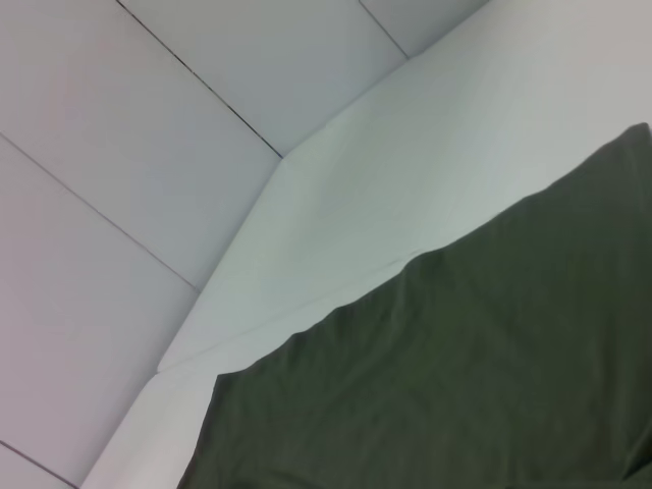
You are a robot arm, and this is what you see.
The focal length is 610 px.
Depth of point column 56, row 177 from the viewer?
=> About 105.6 cm from the camera.
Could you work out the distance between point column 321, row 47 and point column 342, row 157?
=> About 26.5 cm.
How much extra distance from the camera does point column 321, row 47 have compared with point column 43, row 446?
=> 24.7 cm behind.
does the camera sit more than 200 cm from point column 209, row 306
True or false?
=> false
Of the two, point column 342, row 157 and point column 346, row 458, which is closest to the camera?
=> Point column 346, row 458 is closer.
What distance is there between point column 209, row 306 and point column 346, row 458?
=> 62.9 cm
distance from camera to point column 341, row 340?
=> About 58.9 cm from the camera.
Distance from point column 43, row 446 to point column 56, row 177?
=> approx 43.7 cm
